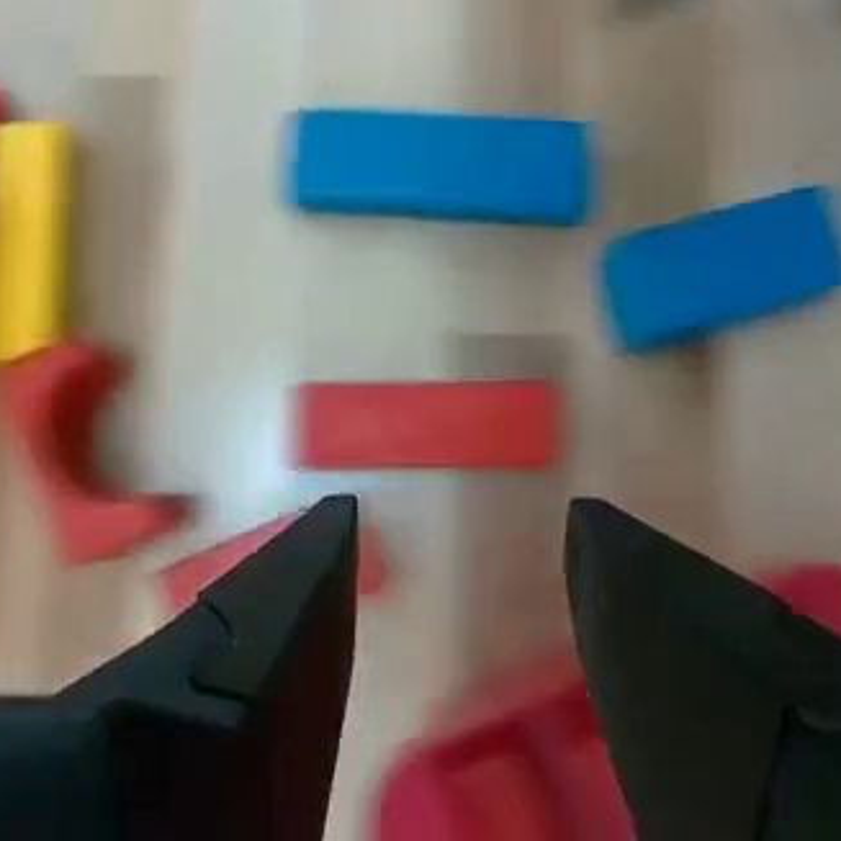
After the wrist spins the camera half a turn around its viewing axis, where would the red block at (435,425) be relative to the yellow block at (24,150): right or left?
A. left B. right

A

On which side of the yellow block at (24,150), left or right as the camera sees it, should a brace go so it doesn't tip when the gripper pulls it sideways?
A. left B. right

B

